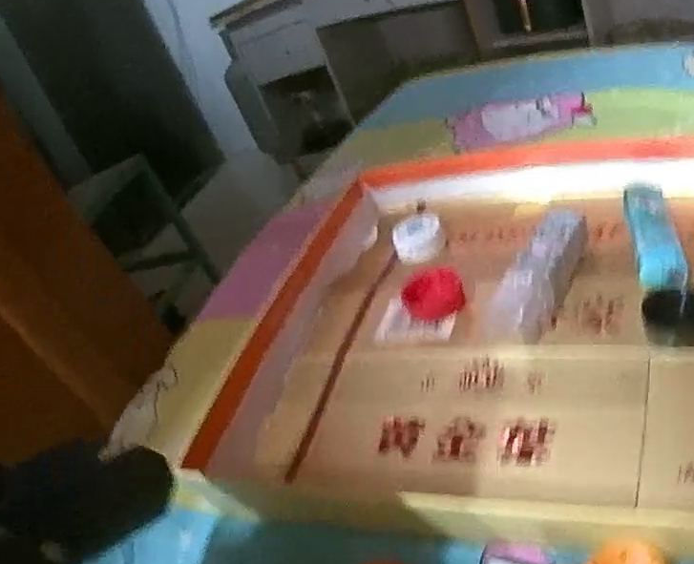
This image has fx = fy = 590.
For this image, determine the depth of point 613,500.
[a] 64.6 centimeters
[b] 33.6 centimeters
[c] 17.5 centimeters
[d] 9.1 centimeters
[c] 17.5 centimeters

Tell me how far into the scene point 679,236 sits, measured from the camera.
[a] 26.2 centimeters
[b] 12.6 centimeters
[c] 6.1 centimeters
[a] 26.2 centimeters

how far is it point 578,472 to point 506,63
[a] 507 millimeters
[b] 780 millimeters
[a] 507 millimeters

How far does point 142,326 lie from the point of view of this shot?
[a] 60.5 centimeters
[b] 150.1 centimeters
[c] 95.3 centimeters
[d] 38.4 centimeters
[d] 38.4 centimeters

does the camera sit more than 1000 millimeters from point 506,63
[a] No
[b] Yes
[a] No

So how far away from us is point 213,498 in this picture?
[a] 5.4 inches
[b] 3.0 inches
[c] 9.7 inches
[c] 9.7 inches

